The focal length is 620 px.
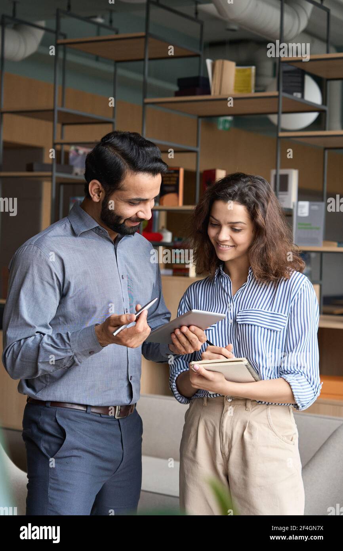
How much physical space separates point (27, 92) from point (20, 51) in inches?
55.3

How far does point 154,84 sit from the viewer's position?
26.1 ft

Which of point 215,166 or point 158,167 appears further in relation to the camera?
point 215,166

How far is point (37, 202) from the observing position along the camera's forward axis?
7.10 m

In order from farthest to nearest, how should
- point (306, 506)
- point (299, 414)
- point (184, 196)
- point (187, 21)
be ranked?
point (184, 196) → point (187, 21) → point (299, 414) → point (306, 506)

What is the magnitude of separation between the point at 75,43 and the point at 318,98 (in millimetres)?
1953

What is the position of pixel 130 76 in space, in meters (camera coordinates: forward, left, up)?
(7.59, 0.51, 2.44)

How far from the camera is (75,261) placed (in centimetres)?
155

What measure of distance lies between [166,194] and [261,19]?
1.62 metres

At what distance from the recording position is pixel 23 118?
672cm

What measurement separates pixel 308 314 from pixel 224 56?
18.3 feet

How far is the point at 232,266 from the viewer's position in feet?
5.38

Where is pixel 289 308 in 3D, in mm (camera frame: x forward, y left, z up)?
(1514, -289, -80)

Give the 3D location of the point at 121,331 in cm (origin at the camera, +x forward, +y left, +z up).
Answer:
(135, 11, -12)

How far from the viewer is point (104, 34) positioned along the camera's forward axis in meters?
6.35

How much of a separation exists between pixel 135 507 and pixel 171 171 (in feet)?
9.22

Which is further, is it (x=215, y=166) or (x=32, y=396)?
(x=215, y=166)

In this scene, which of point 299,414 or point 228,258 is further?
point 299,414

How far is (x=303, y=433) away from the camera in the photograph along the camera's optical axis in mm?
2777

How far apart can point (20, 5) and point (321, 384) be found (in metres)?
4.92

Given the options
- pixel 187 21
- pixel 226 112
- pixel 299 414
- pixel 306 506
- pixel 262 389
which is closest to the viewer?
pixel 262 389

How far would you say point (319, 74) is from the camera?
3.99 meters

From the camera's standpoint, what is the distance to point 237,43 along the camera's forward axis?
626 cm
